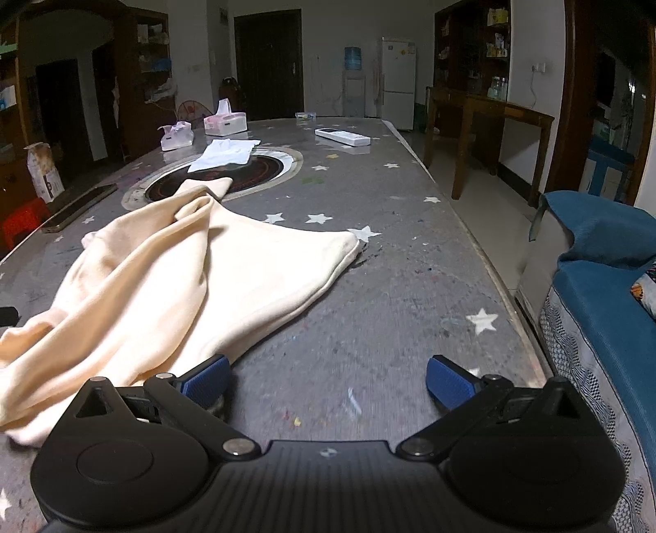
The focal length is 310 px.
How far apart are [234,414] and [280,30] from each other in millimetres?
5164

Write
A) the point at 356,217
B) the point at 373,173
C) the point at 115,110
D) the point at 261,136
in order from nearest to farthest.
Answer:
the point at 356,217 < the point at 373,173 < the point at 261,136 < the point at 115,110

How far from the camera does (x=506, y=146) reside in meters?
2.295

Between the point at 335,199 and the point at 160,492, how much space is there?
337 millimetres

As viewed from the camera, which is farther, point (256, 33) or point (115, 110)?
point (256, 33)

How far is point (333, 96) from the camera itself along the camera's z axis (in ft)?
13.452

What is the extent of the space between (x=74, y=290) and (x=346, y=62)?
4.920 metres

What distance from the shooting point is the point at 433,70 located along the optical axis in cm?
364.4

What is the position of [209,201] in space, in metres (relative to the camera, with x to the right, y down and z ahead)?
(-0.110, -0.077, 0.264)

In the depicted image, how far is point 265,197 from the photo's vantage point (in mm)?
356

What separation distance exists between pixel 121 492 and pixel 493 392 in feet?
0.313

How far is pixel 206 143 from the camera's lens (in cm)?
67.4

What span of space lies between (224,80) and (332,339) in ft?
15.534

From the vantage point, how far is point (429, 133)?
2.447m

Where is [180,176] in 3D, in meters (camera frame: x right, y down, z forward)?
(-0.261, -0.190, 0.474)

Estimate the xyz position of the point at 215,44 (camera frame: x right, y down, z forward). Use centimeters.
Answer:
(-156.9, -336.0, 307.8)

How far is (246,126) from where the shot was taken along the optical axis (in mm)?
754

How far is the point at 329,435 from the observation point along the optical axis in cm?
13.4

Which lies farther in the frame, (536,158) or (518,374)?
(536,158)

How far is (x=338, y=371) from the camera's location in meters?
0.163

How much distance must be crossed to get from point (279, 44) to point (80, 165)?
3.549m

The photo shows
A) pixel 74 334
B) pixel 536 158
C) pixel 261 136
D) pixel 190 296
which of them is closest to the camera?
pixel 74 334

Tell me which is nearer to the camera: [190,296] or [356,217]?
[190,296]
